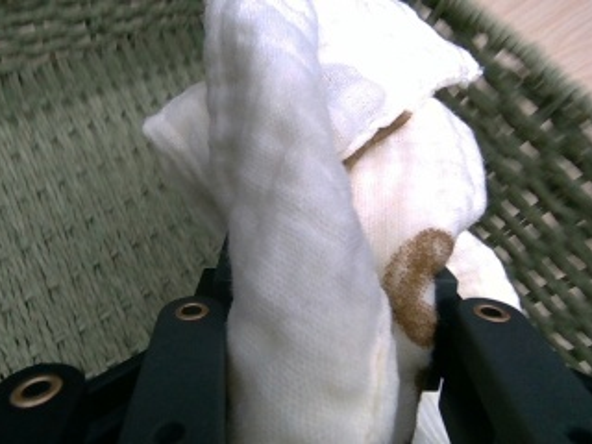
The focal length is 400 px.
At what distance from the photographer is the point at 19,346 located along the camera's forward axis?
17.5 centimetres

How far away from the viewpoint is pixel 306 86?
0.227ft

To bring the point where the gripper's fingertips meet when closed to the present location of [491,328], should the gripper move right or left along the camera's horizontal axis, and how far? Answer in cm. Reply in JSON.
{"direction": "right", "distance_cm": 2.8}

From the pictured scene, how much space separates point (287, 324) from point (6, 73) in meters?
0.270

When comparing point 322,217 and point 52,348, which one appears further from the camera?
point 52,348

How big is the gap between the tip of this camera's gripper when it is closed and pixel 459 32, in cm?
9.8

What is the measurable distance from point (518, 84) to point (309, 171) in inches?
4.27

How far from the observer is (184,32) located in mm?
276

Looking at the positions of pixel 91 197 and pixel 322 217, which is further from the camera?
pixel 91 197

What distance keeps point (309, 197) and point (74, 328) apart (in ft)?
0.551

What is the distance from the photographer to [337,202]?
6.4 cm

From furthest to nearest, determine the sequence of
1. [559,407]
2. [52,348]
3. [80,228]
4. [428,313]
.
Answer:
[80,228], [52,348], [428,313], [559,407]

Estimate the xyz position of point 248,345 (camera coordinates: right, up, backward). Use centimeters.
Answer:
(-0.7, -1.9, -6.2)

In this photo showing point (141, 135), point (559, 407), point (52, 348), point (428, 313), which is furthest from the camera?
point (141, 135)

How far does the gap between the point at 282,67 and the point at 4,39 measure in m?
0.236

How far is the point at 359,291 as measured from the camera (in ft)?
0.206

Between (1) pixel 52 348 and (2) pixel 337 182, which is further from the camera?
(1) pixel 52 348

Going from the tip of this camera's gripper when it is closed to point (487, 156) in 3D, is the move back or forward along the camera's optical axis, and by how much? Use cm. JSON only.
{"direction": "forward", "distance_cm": 4.5}

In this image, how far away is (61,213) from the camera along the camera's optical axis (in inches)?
8.16

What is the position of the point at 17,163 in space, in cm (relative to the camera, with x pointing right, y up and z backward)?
(-15.4, 3.2, -21.6)

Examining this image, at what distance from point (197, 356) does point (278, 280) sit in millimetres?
17

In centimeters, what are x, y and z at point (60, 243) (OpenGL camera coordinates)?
(-12.1, -1.1, -20.0)

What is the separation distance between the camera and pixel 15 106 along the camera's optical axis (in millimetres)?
231

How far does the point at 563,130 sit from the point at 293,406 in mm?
127

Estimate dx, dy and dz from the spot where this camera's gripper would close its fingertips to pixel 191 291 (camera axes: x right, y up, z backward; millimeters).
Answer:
(-58, -27, -85)

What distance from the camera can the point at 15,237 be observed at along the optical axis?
197 millimetres

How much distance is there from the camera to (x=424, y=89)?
0.306 ft
